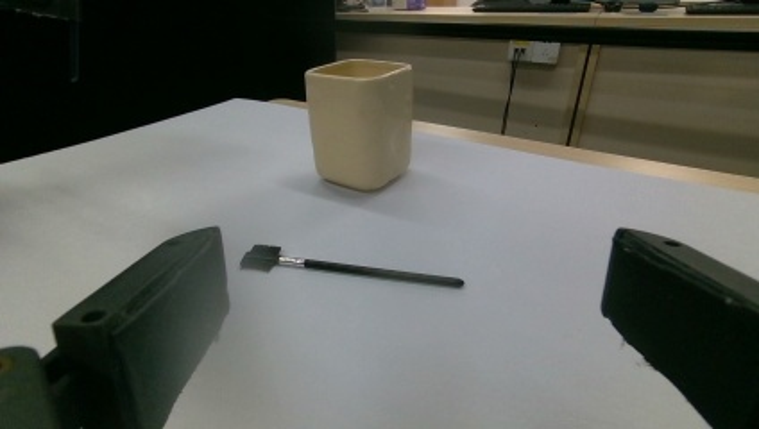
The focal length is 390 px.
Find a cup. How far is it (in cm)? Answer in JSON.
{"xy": [358, 90], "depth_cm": 32.9}
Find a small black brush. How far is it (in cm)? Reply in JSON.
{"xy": [262, 258], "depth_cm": 29.4}
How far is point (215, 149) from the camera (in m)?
0.50
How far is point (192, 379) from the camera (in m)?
0.21
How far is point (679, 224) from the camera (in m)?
0.33
